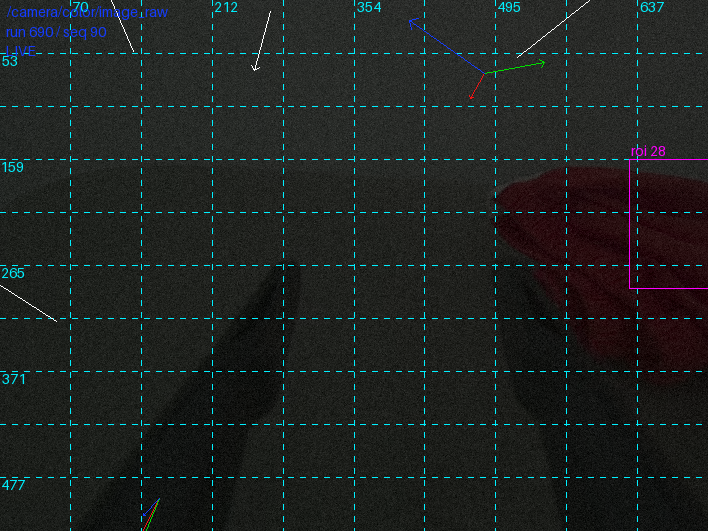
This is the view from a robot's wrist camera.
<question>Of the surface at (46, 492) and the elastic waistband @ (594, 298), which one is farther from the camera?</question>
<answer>The elastic waistband @ (594, 298) is the more distant one.</answer>
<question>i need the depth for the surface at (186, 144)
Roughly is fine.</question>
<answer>It's 23 inches away.</answer>
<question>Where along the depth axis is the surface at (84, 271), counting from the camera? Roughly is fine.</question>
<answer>Looks like 11 inches.</answer>
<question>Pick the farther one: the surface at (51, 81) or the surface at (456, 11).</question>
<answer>The surface at (51, 81) is the farther one.</answer>
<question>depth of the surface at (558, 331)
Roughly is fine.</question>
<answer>Depth: 3 inches.</answer>
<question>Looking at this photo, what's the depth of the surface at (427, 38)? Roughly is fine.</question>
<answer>19 inches.</answer>
